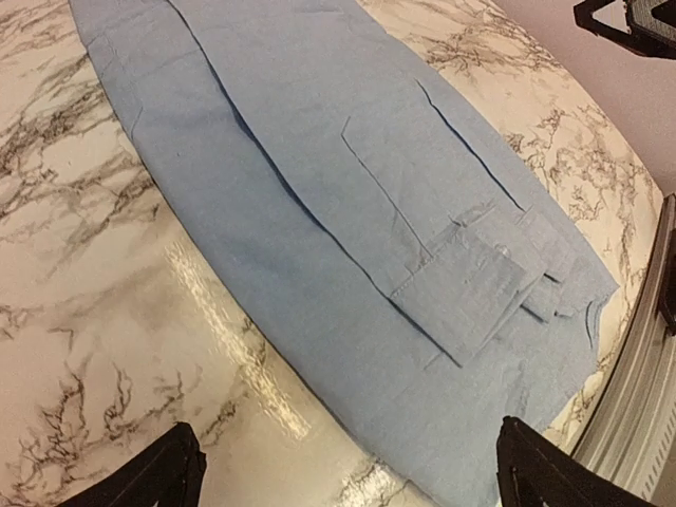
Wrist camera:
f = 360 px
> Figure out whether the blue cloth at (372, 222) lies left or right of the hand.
right
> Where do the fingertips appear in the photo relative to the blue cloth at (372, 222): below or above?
below
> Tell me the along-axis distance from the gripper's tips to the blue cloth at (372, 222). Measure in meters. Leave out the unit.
0.142
